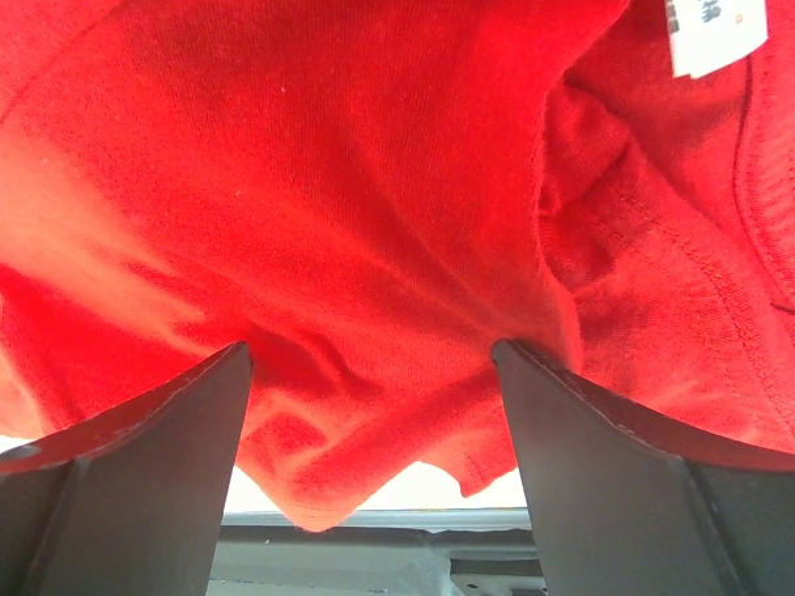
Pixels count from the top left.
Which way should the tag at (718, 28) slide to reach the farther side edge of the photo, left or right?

left

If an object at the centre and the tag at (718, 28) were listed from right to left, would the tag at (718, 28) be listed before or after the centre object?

before

